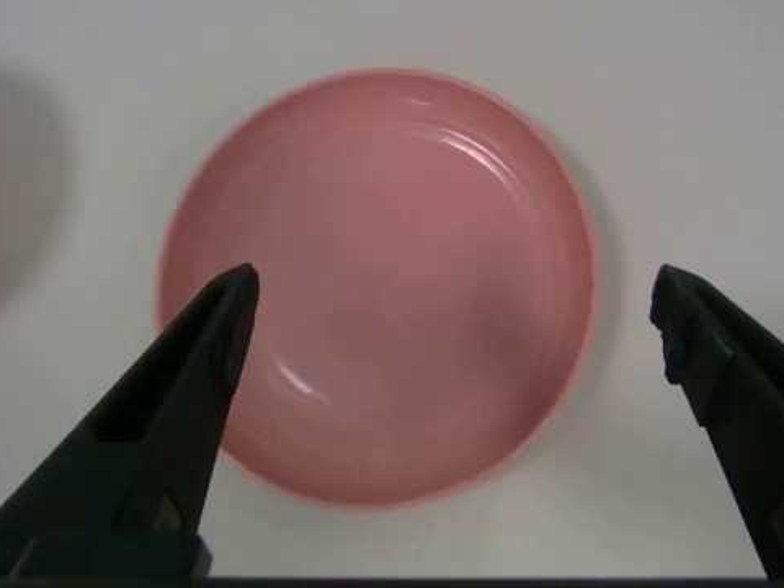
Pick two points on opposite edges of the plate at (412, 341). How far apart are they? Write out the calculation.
True size ~ 17.2 cm
Edge pixels: (281, 96), (483, 474)
Size in the image = sqrt((483 - 281)**2 + (474 - 96)**2) = 429 px
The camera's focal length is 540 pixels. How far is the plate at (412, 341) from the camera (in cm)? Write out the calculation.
Distance = focal length * true size / size in the image = 540 * 17.2 / 429 = 21.7 cm
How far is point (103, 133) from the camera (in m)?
0.257
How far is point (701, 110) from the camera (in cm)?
21.3
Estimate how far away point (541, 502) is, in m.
0.196
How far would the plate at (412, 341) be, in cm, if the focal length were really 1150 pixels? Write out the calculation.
Distance = focal length * true size / size in the image = 1150 * 17.2 / 429 = 46.1 cm
